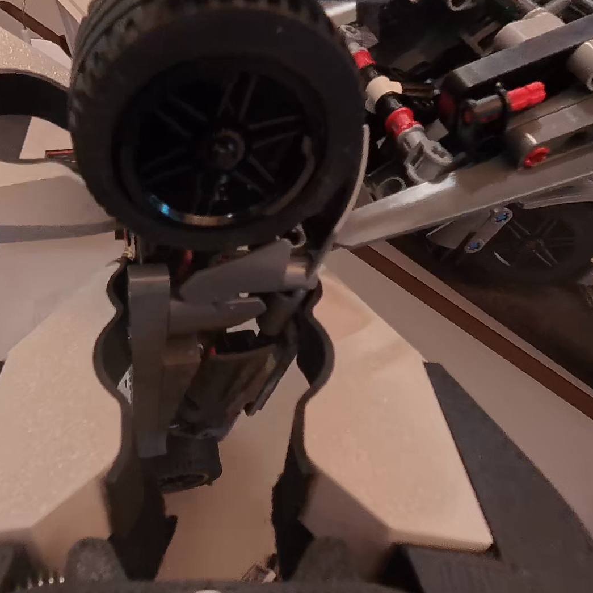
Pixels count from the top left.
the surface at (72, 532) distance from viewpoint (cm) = 6.0
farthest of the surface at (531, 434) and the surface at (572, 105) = surface at (531, 434)
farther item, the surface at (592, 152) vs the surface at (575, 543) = surface at (592, 152)
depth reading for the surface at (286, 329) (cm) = 11.9
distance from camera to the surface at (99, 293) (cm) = 10.4
